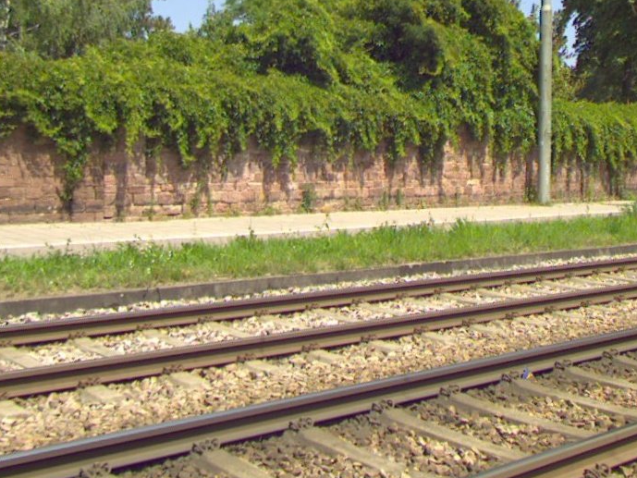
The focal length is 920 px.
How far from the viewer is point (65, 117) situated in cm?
1443

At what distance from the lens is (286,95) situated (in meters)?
17.4

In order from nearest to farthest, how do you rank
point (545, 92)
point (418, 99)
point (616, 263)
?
1. point (616, 263)
2. point (418, 99)
3. point (545, 92)

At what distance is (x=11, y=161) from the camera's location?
14.1 meters

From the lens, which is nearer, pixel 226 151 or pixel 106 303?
pixel 106 303

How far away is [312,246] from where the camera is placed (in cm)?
1148

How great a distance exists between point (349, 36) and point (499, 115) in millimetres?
4132

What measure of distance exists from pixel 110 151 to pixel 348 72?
6237 millimetres

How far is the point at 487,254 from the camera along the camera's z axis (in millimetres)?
12491

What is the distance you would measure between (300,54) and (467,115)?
4.77m

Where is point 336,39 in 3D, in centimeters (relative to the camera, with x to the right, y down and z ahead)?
(47, -483, 2281)

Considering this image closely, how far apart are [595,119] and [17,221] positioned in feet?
54.6

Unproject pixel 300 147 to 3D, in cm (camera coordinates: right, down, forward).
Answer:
(-37, -174, 1809)

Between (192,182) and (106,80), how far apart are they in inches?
101

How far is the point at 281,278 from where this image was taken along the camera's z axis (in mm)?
10158

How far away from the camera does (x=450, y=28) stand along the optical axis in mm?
21270

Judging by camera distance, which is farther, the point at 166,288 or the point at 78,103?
the point at 78,103

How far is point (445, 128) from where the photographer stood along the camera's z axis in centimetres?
2069

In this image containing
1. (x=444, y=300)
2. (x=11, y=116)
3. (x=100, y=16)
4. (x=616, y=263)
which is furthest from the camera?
(x=100, y=16)

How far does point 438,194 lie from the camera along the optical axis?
2123 centimetres

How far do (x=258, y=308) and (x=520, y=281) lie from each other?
3.94 meters

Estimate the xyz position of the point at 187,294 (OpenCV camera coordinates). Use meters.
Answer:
(-1.33, 0.54, 9.40)

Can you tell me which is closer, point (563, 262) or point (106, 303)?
point (106, 303)
